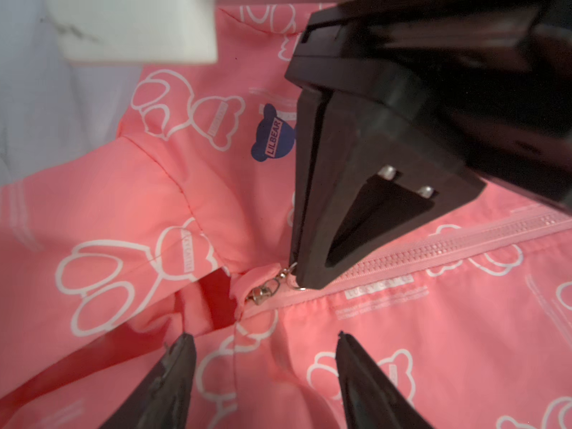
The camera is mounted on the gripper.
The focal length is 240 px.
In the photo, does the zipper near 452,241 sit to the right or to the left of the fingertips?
right
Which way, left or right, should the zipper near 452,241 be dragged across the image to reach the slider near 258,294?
left
